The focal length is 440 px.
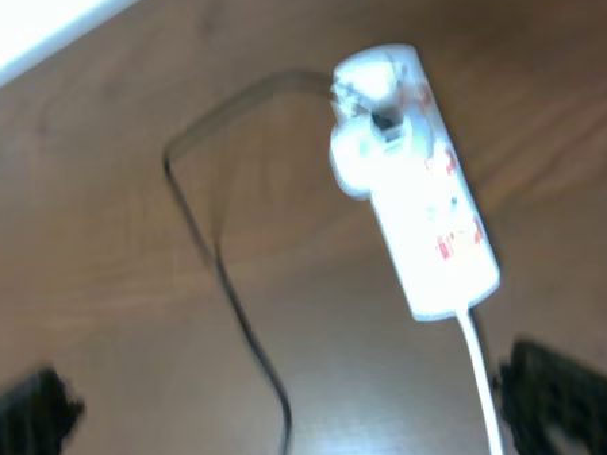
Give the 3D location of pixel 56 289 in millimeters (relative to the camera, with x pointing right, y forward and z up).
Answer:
(-276, 467, -69)

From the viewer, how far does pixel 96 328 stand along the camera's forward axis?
445mm

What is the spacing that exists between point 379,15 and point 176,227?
26.8 cm

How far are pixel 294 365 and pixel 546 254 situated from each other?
21.2 centimetres

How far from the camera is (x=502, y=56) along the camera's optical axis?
34.9 cm

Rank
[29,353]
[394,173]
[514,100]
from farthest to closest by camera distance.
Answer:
[29,353] → [514,100] → [394,173]

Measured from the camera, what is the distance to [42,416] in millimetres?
85

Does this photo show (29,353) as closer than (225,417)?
No

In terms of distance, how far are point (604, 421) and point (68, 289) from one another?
0.498m

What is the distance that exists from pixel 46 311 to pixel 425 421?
0.404 metres

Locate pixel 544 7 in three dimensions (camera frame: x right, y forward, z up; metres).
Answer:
(0.181, 0.343, 0.166)

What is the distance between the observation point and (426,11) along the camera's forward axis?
370 mm

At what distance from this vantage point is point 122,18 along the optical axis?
1.551 ft

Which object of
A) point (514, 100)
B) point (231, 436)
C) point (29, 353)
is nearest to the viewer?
point (514, 100)

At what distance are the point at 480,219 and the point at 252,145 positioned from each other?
20.6cm

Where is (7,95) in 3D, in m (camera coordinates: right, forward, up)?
(-0.373, 0.520, 0.167)

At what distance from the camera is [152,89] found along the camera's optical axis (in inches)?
17.75

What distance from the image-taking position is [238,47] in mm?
423

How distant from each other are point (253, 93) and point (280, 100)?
1.16 inches

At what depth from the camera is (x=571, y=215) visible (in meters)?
0.324

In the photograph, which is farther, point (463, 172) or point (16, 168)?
point (16, 168)

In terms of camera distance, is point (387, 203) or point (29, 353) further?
point (29, 353)

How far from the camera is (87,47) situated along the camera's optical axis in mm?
485
